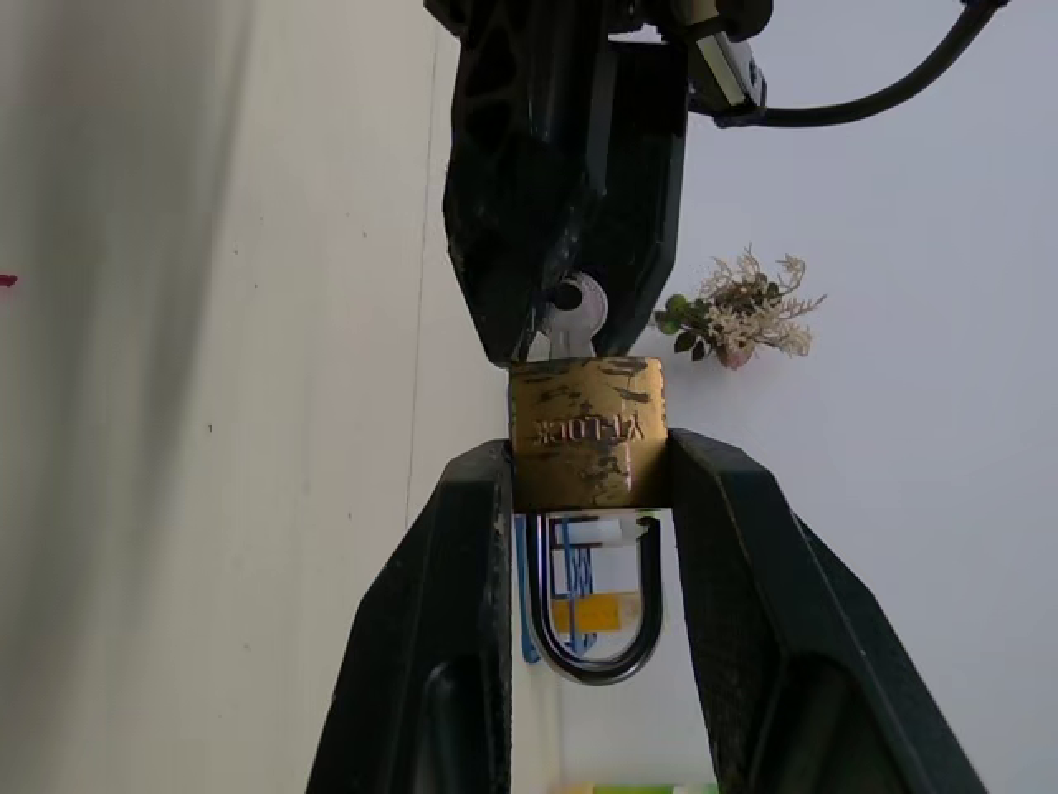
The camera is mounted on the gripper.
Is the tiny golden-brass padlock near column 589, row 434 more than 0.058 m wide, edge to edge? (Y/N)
N
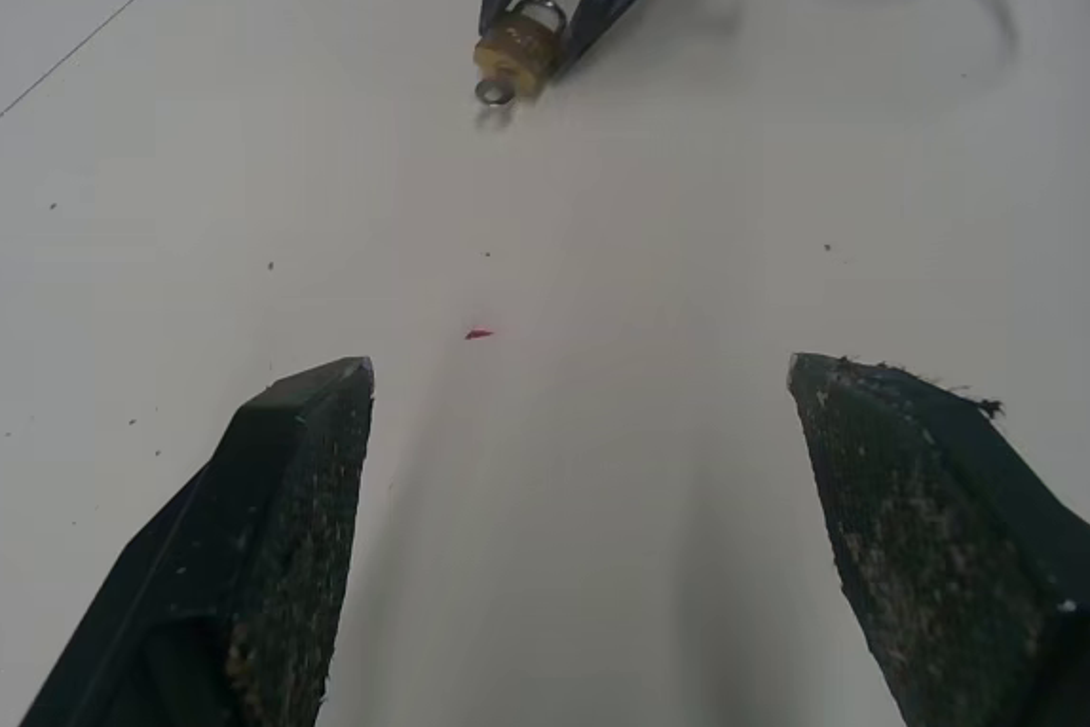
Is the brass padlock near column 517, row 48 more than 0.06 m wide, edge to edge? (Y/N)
N
